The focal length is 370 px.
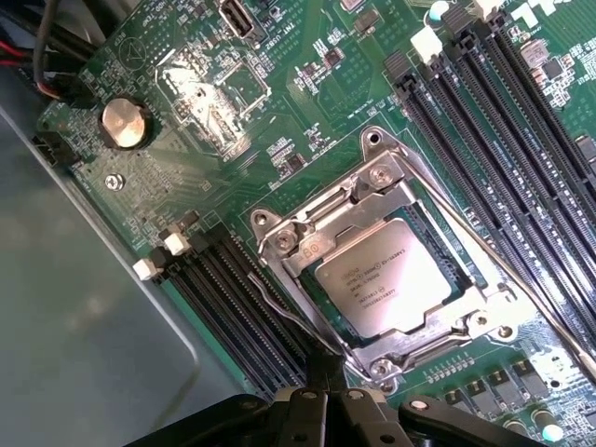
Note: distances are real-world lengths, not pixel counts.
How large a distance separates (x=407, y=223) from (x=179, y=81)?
107 mm

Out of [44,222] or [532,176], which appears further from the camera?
[44,222]

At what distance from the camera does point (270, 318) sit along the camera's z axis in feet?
0.550

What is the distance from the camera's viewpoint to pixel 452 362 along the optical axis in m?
0.157

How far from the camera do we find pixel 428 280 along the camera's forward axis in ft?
0.464

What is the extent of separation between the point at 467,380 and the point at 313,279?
8.0 centimetres

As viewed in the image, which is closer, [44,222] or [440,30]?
[440,30]

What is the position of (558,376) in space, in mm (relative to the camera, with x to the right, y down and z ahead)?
(108, 62, 150)

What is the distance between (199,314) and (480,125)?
141mm

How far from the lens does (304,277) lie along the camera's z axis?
0.515 ft

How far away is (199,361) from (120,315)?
4.4cm

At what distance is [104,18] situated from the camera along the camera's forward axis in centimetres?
16.2

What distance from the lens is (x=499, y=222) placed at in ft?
0.444

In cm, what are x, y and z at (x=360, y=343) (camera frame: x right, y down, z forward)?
(2.7, 5.0, 15.9)

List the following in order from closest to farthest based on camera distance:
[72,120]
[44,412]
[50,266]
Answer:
[44,412] → [50,266] → [72,120]

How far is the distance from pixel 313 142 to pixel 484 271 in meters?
0.083

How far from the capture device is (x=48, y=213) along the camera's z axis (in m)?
0.151

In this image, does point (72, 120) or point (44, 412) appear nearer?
point (44, 412)

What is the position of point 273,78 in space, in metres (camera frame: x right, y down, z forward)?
(-0.009, -0.057, 0.140)

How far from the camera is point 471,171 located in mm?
130

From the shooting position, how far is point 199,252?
14.6 centimetres

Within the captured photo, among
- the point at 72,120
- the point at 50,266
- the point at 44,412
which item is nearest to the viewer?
the point at 44,412

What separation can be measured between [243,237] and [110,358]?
7.0 centimetres
